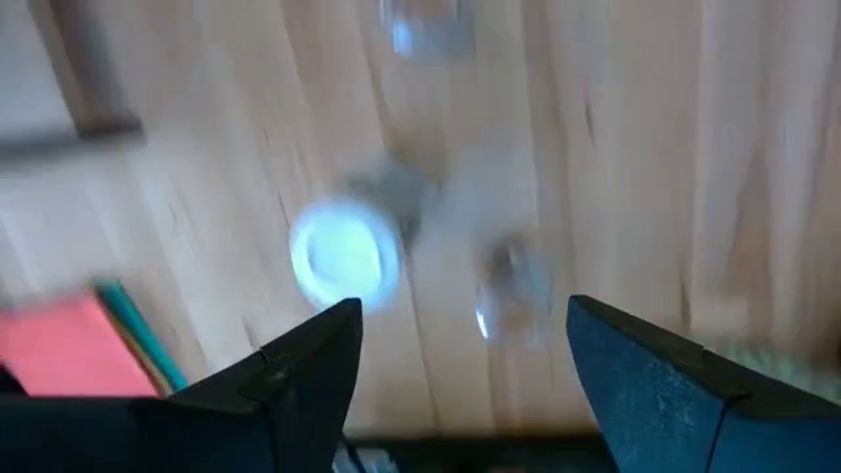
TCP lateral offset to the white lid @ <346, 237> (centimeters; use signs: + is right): -4.0
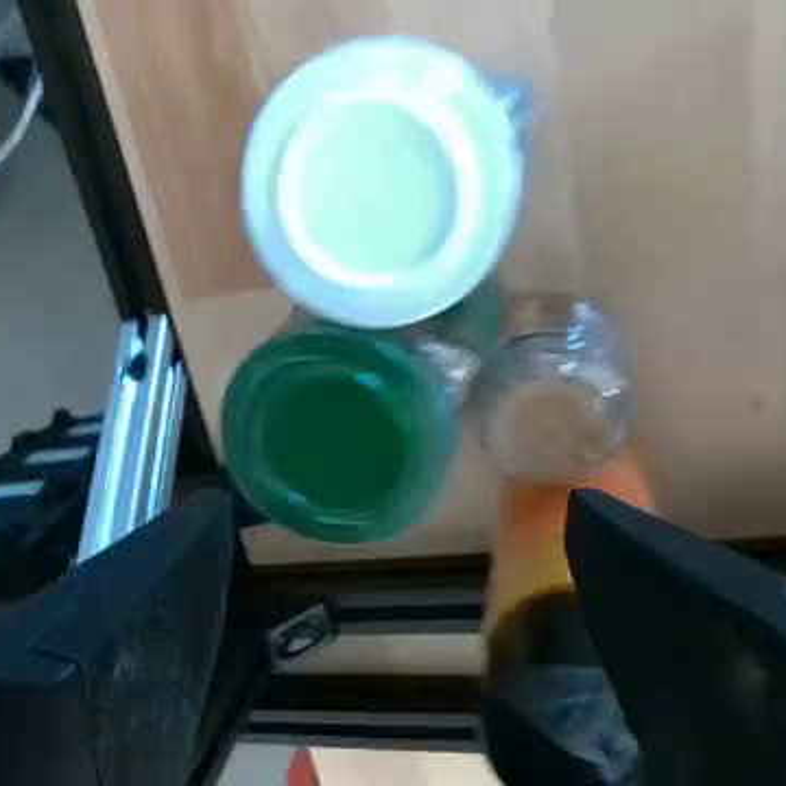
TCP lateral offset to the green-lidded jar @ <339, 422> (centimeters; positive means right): -1.0
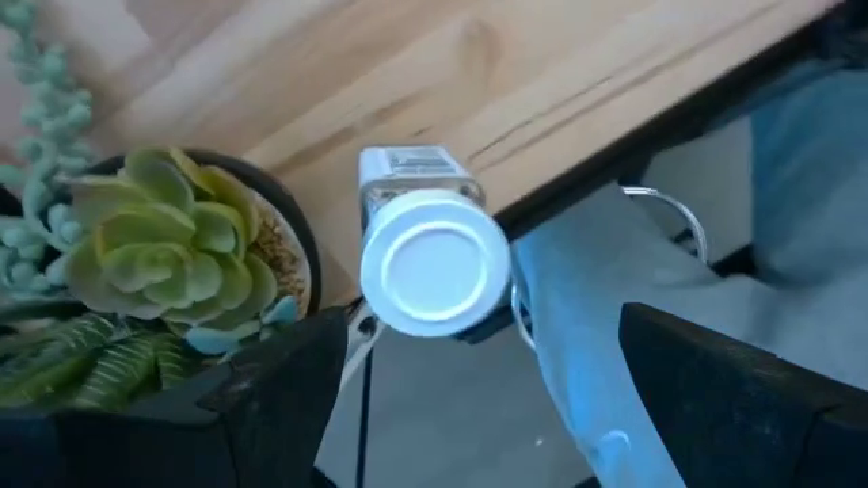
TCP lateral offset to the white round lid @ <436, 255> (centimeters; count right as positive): -1.1
